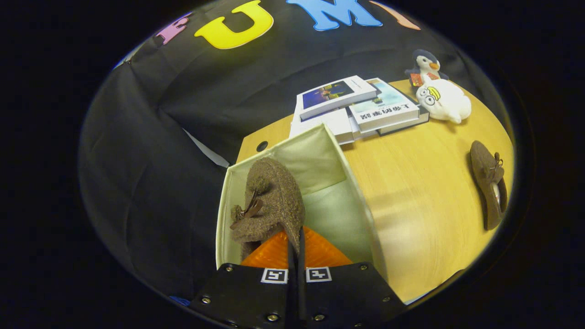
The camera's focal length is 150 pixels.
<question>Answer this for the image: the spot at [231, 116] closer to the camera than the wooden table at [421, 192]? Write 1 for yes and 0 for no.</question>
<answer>0</answer>
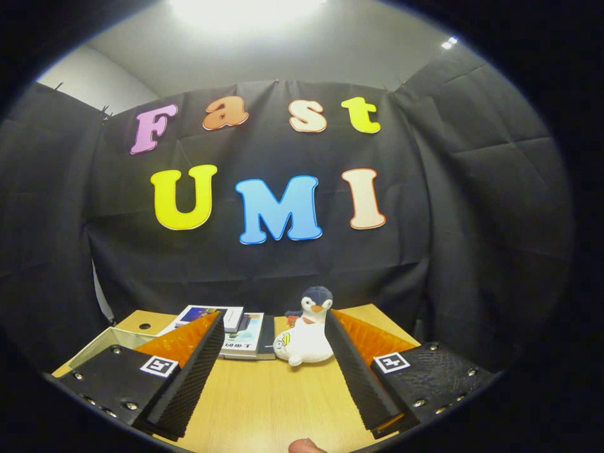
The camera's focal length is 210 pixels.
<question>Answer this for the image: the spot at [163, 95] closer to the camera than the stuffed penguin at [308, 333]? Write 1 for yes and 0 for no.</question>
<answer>0</answer>
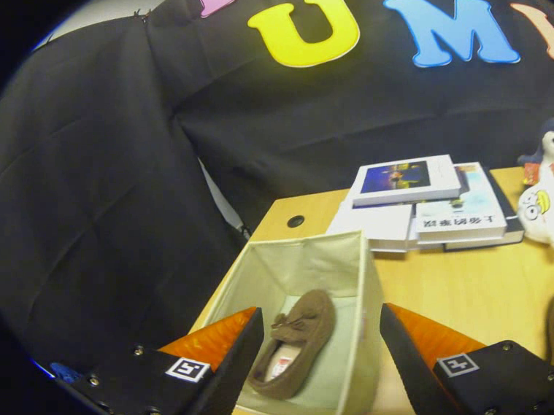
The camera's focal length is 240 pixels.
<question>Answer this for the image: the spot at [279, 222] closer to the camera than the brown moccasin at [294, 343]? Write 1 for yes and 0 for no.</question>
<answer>0</answer>
